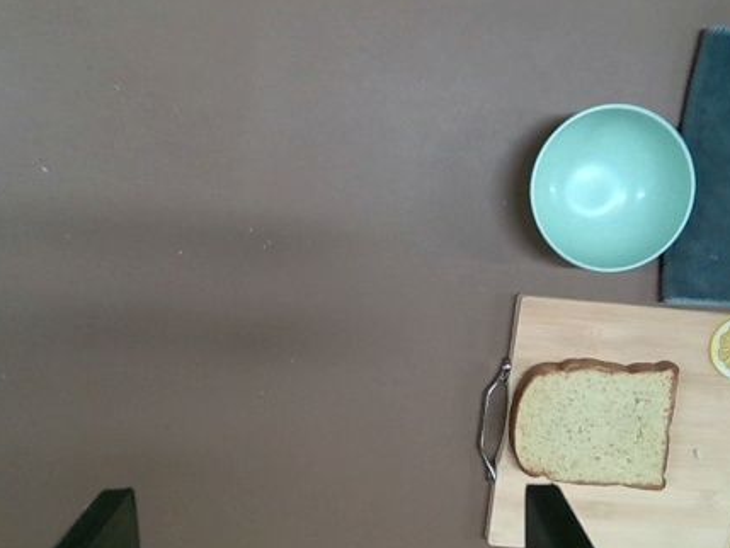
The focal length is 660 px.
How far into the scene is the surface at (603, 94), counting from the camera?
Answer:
It's 558 mm away.
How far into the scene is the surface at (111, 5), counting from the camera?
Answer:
It's 544 mm away.
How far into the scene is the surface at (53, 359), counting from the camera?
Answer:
It's 591 mm away.
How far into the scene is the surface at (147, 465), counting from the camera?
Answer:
It's 607 mm away.
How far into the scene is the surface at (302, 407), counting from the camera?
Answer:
It's 600 mm away.
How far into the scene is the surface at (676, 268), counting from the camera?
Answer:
It's 578 mm away.
